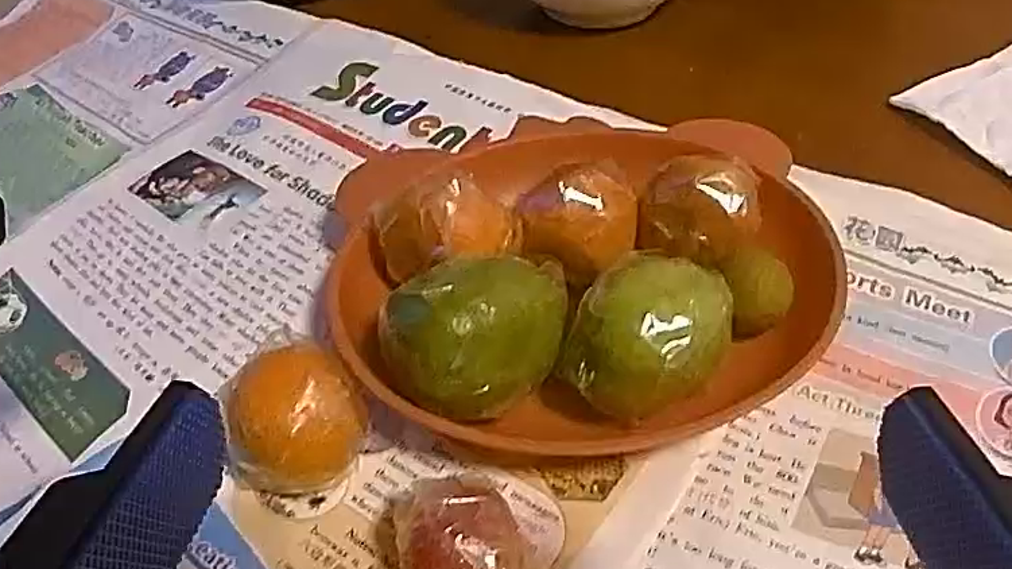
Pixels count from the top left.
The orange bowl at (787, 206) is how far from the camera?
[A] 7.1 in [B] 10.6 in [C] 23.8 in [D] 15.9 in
B
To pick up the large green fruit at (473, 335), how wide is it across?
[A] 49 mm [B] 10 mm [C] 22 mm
A
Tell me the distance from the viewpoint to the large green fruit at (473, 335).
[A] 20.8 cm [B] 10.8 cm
A
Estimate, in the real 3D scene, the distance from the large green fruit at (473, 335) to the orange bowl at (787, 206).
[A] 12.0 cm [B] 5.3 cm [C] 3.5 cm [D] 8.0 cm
A
